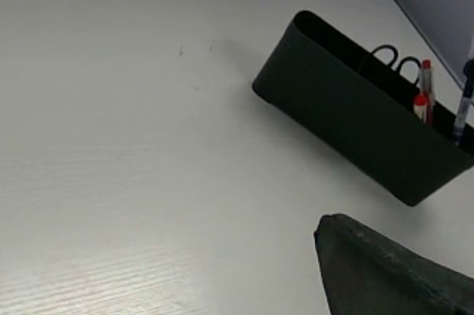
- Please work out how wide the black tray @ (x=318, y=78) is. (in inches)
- Best guess: 4.1 inches.
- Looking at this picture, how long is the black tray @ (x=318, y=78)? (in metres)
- Maybe 0.225 metres.
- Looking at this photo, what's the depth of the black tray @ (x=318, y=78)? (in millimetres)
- Close to 608 millimetres.
